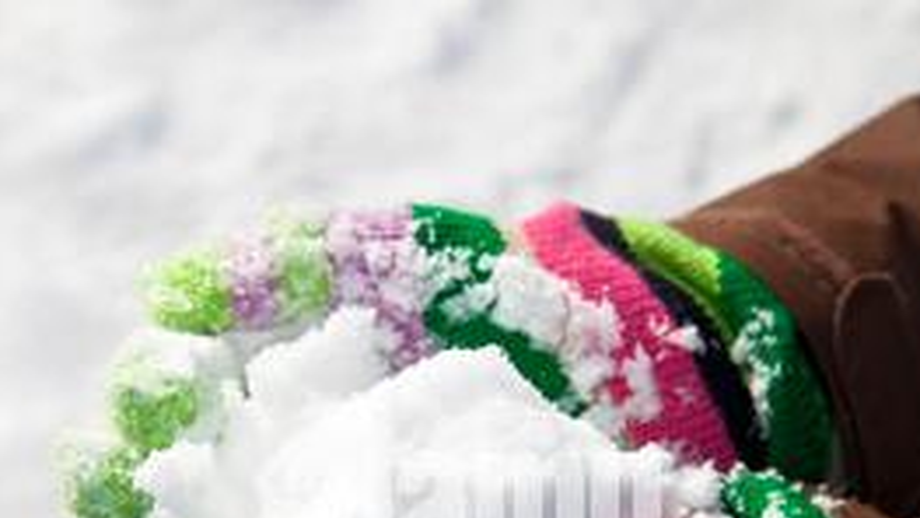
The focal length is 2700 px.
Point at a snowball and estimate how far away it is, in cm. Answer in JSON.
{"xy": [411, 498], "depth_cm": 65.4}
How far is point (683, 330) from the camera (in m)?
0.746
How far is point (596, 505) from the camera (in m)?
0.668
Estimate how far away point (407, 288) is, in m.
0.723
